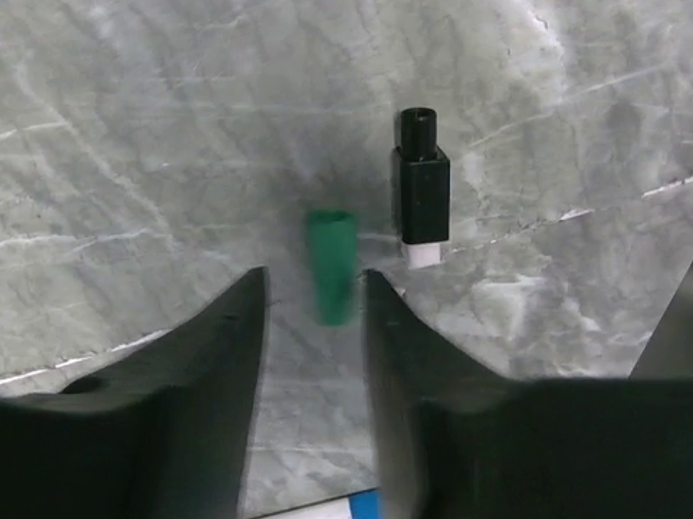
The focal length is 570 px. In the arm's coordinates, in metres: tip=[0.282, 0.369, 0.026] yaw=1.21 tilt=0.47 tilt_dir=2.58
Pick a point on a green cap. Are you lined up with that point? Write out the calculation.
Green cap: at (332, 229)
Going straight down, the gripper lands at: (311, 269)
Error right in the picture ≈ 0.006 m
Error up in the picture ≈ 0.014 m
Picture right, in the arm's axes = (cos(yaw), sin(yaw)) = (cos(1.21), sin(1.21)) = (0.353, 0.936)
Picture up, in the arm's axes = (-sin(yaw), cos(yaw)) = (-0.936, 0.353)
Move = error right × picture right + error up × picture up = 0.006 × (0.353, 0.936) + 0.014 × (-0.936, 0.353) = (-0.011, 0.011) m
Goal = tip + move = (0.282, 0.369) + (-0.011, 0.011) = (0.271, 0.380) m
Distance to move = √((-0.011)² + 0.011²) = 0.016 m
Lined up (within 0.02 m)? 0.016 < 0.02, so yes
